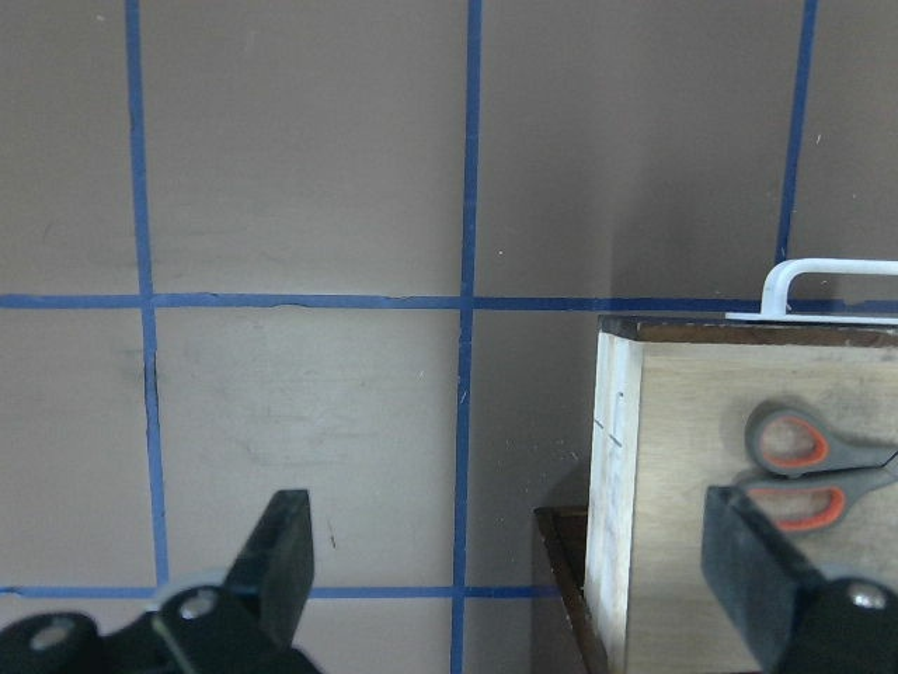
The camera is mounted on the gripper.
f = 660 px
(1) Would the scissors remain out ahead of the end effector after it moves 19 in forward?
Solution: No.
